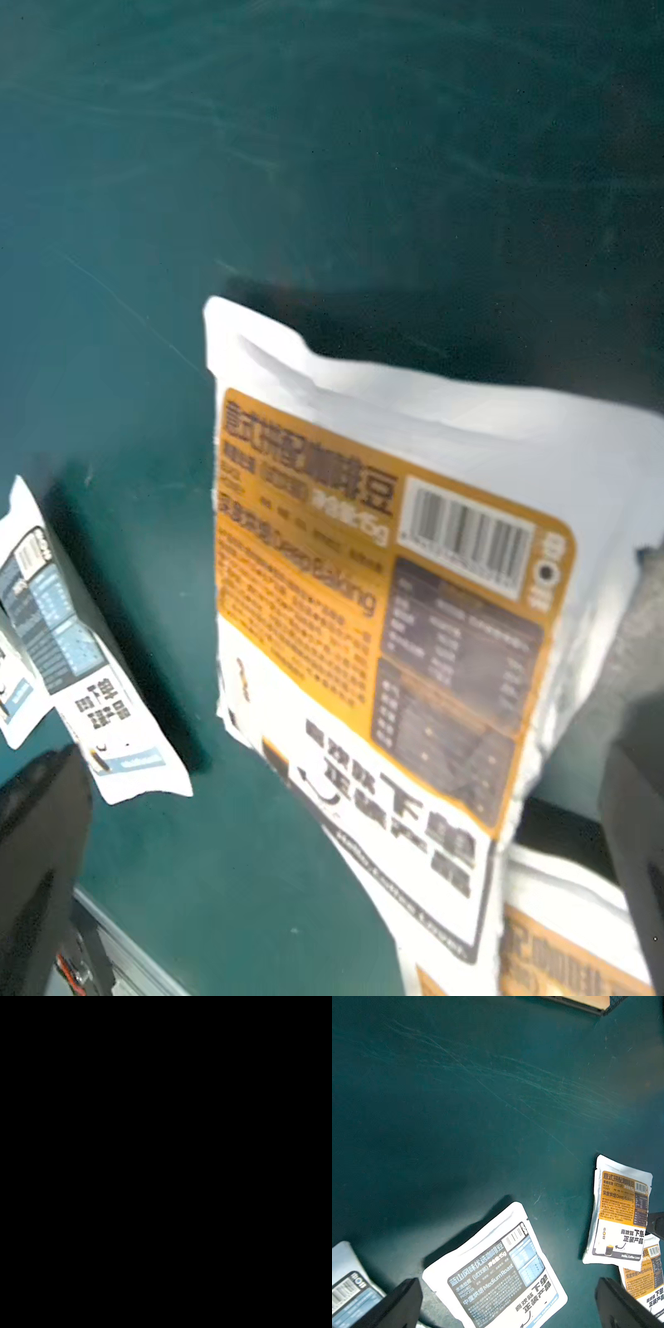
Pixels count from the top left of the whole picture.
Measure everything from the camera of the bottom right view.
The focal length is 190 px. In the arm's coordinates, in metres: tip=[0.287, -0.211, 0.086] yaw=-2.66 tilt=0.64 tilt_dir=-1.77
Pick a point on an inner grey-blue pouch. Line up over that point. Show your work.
Inner grey-blue pouch: pixel (496, 1272)
Spot straight below the gripper: (474, 1232)
Offset right in the picture: about 0.020 m
Offset up in the picture: about -0.035 m
Picture right, in the arm's axes = (cos(yaw), sin(yaw)) = (cos(-2.66), sin(-2.66)) = (-0.886, -0.463)
Picture up, in the arm's axes = (-sin(yaw), cos(yaw)) = (0.463, -0.886)
Move = offset right * picture right + offset up * picture up = 0.020 * (-0.886, -0.463) + (-0.035) * (0.463, -0.886) = (-0.034, 0.022) m
New position = tip + move = (0.287, -0.211) + (-0.034, 0.022) = (0.253, -0.189) m
Distance to move = sqrt((-0.034)^2 + 0.022^2) = 0.040 m
Lined up to begin with (within 0.02 m)? 0.040 >= 0.02, so no
